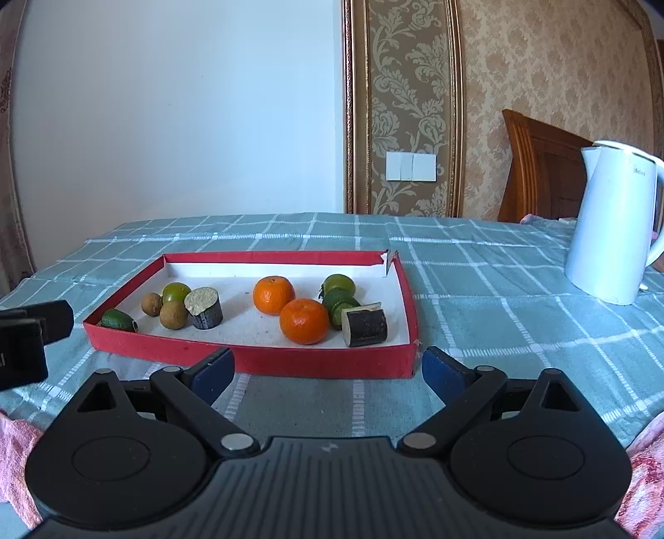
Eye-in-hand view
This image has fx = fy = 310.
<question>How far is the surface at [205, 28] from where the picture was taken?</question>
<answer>~66.1 cm</answer>
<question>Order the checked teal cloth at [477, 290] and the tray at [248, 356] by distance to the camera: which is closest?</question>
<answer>the tray</answer>
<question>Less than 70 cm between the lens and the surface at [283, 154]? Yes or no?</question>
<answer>no</answer>
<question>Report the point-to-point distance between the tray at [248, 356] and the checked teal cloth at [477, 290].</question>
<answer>~28.6 cm</answer>
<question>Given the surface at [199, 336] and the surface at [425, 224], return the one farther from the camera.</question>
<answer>the surface at [425, 224]</answer>
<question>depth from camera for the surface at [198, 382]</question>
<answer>~9.0 cm</answer>
